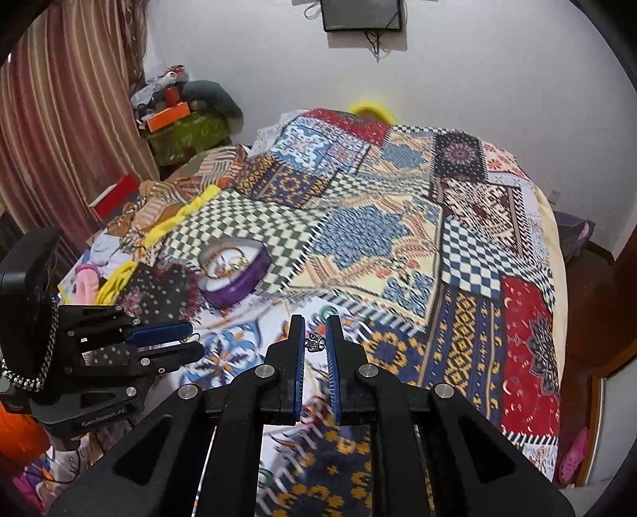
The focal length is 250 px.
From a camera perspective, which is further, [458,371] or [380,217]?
[380,217]

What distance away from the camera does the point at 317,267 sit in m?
0.299

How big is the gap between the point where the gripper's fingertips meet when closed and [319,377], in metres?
0.074

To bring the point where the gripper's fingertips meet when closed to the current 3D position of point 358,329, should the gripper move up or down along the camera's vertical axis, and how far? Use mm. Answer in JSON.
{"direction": "down", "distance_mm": 23}

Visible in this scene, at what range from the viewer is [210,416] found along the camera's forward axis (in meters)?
0.062

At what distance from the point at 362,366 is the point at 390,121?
138.1 centimetres

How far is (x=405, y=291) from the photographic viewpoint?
0.235 meters

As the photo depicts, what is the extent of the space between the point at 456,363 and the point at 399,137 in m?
0.651

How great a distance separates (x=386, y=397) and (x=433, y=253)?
0.840 ft

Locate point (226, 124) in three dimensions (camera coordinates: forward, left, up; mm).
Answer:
(1501, 609, 1006)

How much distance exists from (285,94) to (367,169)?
1.115 meters

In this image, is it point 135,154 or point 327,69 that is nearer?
point 327,69

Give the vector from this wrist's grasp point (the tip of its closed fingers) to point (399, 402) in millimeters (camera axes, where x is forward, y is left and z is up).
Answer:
(-69, -25, -4)

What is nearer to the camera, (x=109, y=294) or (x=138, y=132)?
(x=109, y=294)

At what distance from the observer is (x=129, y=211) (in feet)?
2.533

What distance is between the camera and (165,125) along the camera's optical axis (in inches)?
44.59

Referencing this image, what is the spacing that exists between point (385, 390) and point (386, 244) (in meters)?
0.239

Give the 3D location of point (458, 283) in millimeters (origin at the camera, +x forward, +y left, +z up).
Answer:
(249, -172, -24)

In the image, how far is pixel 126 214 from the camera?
0.765 meters

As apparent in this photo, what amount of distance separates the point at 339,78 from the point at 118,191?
128.8 cm

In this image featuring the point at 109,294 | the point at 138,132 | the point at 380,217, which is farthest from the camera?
the point at 138,132

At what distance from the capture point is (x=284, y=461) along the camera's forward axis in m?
0.127

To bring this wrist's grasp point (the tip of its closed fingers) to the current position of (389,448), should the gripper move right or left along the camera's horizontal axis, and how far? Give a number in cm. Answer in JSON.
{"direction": "right", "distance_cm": 1.8}

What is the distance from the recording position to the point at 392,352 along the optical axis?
193 millimetres

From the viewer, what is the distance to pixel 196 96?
3.770 ft

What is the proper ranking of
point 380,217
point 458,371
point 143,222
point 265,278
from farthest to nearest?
point 143,222, point 380,217, point 265,278, point 458,371

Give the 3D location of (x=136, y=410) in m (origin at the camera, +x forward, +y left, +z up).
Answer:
(0.093, 0.097, -0.082)
